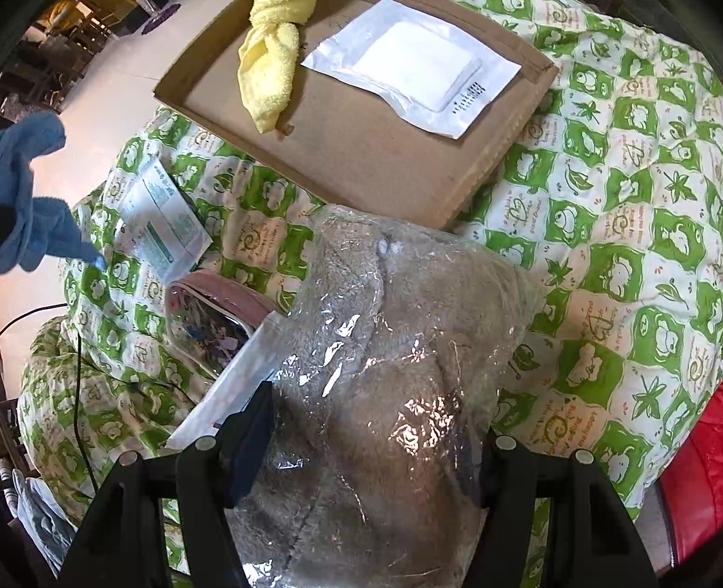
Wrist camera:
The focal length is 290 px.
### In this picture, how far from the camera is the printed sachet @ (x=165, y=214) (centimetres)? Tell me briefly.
22.7 cm from the camera.

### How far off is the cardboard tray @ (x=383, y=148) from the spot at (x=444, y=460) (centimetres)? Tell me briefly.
21.9 cm

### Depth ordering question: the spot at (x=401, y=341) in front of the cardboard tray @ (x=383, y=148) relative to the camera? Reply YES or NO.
YES.

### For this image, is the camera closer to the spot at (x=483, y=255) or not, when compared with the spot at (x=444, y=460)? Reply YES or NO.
NO.

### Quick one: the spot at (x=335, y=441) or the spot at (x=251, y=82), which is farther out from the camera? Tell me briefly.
The spot at (x=251, y=82).

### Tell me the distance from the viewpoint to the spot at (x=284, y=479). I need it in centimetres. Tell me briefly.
That's 8.7 cm.

